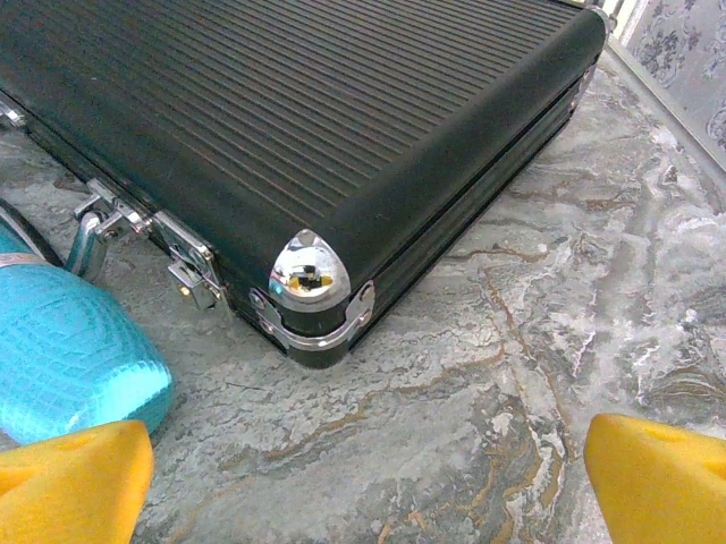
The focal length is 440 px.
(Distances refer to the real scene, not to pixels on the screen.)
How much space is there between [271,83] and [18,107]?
12.0 cm

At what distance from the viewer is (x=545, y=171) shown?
0.764 feet

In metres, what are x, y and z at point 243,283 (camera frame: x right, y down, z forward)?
(-0.035, 0.003, 0.127)

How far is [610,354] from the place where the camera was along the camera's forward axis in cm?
16.9

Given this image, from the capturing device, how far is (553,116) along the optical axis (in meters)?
0.196

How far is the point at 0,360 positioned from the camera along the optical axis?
0.377 ft

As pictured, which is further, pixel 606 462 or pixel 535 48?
pixel 535 48

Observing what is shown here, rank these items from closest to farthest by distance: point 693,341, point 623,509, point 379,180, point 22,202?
point 623,509, point 379,180, point 693,341, point 22,202

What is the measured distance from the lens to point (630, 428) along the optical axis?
0.081 meters

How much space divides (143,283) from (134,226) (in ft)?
0.108

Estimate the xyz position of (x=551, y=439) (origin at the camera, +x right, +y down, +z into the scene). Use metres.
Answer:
(0.063, 0.056, 0.149)

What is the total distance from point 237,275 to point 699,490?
10.9 centimetres

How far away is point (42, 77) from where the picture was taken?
15.2 cm

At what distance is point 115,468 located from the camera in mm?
83

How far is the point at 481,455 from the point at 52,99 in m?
0.186

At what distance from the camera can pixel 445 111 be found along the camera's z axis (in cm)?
14.5

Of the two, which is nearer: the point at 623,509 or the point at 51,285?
the point at 623,509
